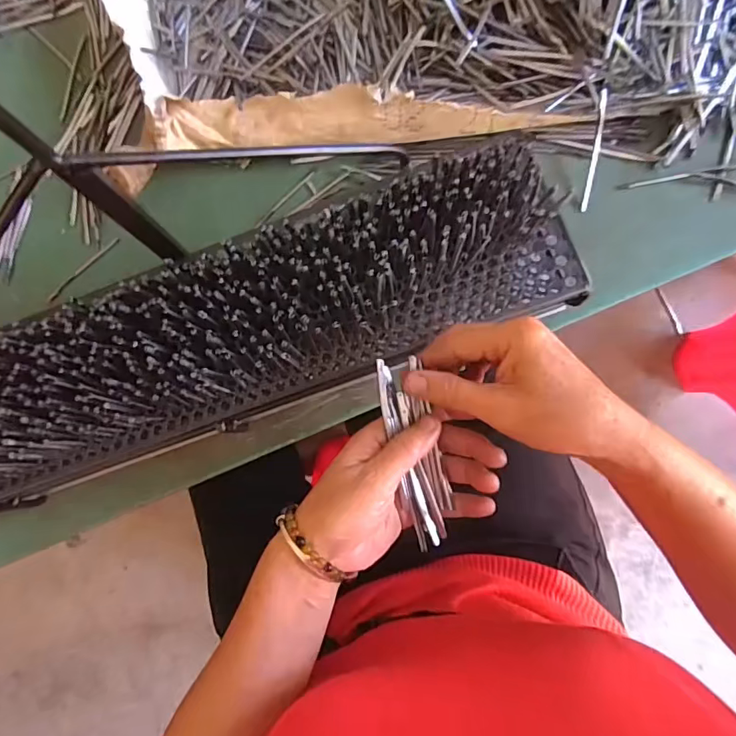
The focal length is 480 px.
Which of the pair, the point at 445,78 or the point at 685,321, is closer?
the point at 445,78

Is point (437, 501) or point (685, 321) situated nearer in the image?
point (437, 501)

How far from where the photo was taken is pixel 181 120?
456 millimetres

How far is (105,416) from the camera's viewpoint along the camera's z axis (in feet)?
1.107

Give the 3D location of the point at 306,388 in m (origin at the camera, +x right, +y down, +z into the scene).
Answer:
(-0.052, 0.016, 0.382)

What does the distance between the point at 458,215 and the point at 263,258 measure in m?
0.142

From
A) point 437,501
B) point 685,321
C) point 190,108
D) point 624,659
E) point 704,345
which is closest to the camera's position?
point 624,659

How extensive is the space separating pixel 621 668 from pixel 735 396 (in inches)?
35.19

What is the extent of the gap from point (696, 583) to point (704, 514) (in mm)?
71

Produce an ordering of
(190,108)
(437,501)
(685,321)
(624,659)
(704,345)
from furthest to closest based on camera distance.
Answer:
(685,321)
(704,345)
(190,108)
(437,501)
(624,659)

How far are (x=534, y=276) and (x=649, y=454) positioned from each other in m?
0.158

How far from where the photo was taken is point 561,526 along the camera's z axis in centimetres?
47.7

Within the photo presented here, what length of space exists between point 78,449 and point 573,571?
0.444 meters

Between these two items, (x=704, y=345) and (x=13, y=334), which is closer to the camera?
(x=13, y=334)

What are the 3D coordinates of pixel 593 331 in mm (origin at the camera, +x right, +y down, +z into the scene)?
(474, -81, 1089)

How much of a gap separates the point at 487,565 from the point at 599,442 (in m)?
0.226

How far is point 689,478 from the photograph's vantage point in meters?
0.280

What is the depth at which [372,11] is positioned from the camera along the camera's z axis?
19.22 inches

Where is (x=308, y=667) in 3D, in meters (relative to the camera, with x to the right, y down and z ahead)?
(-0.041, 0.196, 0.316)

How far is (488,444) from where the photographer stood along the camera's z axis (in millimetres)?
311

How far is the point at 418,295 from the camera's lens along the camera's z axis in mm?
381

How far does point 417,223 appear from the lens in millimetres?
352

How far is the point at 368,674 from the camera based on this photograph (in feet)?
0.947
